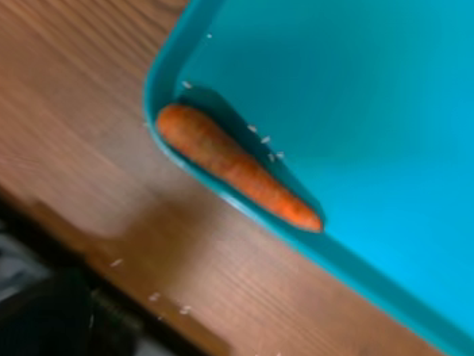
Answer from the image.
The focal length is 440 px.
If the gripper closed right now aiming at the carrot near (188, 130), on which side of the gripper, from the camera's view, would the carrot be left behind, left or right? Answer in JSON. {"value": "left"}
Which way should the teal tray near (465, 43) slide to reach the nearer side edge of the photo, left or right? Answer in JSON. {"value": "right"}
